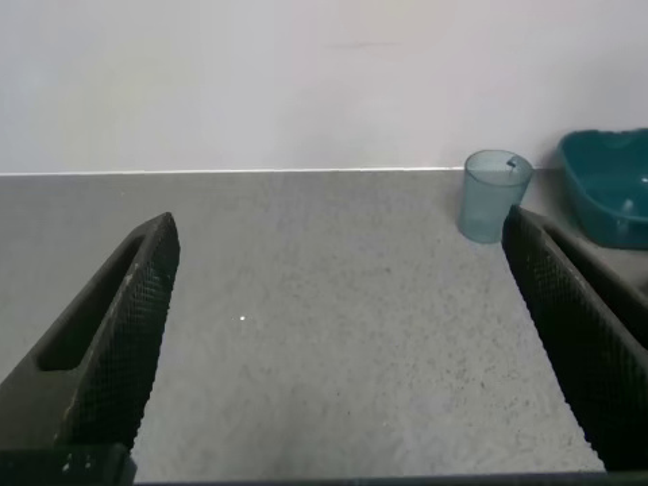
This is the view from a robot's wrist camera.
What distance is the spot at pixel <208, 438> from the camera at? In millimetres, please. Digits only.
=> 445
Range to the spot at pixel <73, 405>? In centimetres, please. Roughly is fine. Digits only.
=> 7
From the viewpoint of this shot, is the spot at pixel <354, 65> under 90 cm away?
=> yep
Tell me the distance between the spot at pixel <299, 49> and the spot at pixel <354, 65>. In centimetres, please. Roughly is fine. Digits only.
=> 8
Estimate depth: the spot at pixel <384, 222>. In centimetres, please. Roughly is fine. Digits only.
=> 67
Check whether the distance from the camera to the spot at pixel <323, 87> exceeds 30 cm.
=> yep
